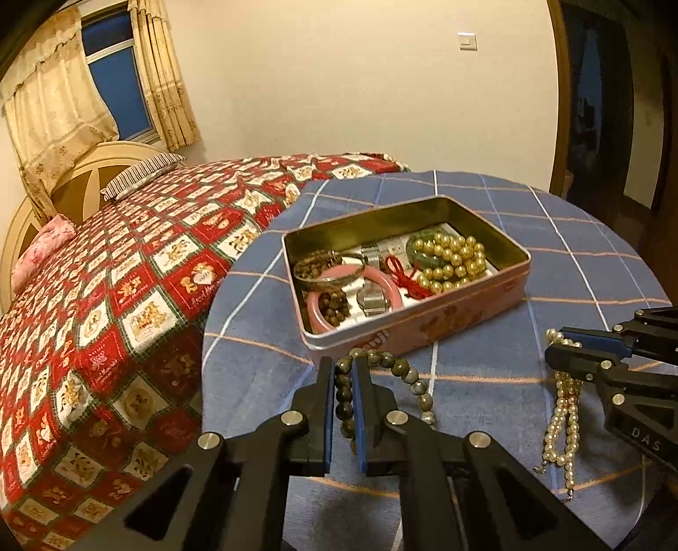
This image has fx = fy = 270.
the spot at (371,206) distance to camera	0.392 m
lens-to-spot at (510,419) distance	0.134 m
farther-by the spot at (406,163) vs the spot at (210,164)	0.312 m
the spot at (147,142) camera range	1.536 m
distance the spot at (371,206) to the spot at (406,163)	1.256 m
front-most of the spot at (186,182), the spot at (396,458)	the spot at (396,458)
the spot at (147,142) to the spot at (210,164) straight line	1.083 m
